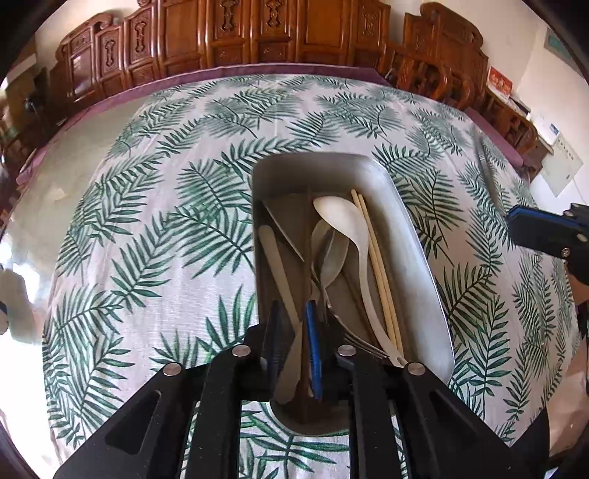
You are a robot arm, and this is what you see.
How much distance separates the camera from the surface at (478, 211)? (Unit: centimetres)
approx. 25.8 centimetres

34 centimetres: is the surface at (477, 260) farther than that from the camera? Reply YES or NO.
NO

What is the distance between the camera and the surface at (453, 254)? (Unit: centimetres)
approx. 21.6 centimetres

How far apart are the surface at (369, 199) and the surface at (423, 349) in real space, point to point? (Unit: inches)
approx. 6.1 inches

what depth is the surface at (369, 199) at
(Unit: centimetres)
approx. 22.4 centimetres

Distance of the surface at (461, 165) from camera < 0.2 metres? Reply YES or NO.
NO

